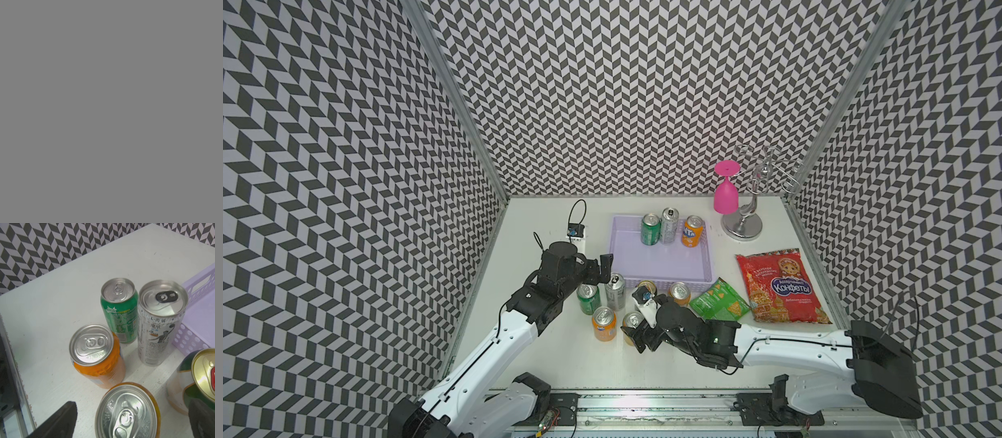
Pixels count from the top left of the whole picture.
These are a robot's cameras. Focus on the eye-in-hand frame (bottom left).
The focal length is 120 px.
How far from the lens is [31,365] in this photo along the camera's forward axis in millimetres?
281

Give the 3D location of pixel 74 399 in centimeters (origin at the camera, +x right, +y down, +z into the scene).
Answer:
(-5.8, 11.8, 22.6)

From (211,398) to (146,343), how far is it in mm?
89

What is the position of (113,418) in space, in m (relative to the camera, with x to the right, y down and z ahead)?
(0.006, 0.073, 0.105)

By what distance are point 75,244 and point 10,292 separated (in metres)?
0.279

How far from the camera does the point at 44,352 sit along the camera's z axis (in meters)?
0.291

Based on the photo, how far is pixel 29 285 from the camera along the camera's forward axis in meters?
0.432

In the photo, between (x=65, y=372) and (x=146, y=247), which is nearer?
(x=65, y=372)

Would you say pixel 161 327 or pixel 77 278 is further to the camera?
pixel 77 278

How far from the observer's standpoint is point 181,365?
5.15 inches

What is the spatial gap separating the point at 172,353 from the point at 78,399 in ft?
0.650

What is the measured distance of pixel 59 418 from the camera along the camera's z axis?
2.91 inches

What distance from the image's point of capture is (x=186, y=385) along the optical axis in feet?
0.380

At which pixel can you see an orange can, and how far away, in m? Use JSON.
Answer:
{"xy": [127, 410], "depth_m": 0.105}

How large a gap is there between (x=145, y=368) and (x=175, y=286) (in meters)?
0.152

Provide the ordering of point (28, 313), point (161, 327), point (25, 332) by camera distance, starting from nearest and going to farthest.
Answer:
point (161, 327) < point (25, 332) < point (28, 313)

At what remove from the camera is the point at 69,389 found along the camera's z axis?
0.237 meters

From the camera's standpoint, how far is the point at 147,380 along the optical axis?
214 millimetres
